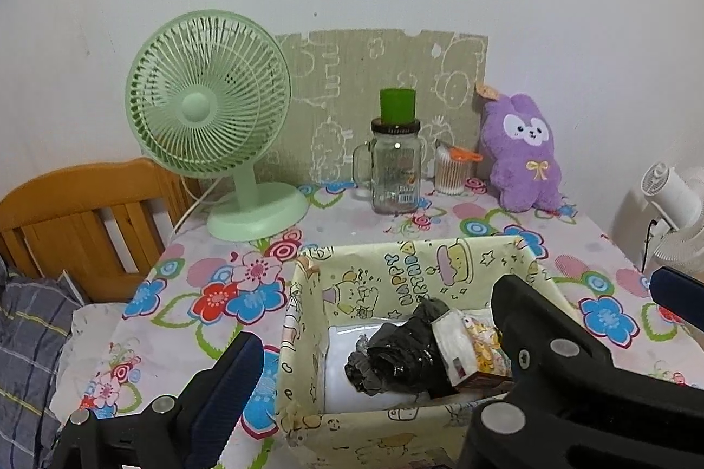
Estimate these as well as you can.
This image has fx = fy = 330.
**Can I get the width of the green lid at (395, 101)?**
0.048 meters

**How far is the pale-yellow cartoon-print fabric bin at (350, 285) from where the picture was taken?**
Depth: 0.279 meters.

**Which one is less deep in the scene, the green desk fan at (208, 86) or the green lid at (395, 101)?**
The green desk fan is in front.

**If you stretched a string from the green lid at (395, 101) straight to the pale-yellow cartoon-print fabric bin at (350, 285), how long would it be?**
My estimate is 0.277 meters.

